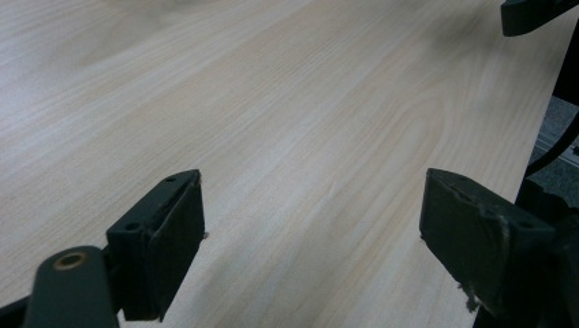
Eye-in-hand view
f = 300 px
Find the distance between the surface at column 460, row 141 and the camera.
17.7 cm

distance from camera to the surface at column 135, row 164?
14.2 cm

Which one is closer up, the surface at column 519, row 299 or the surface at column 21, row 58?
the surface at column 519, row 299

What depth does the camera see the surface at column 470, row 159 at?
17.0 cm

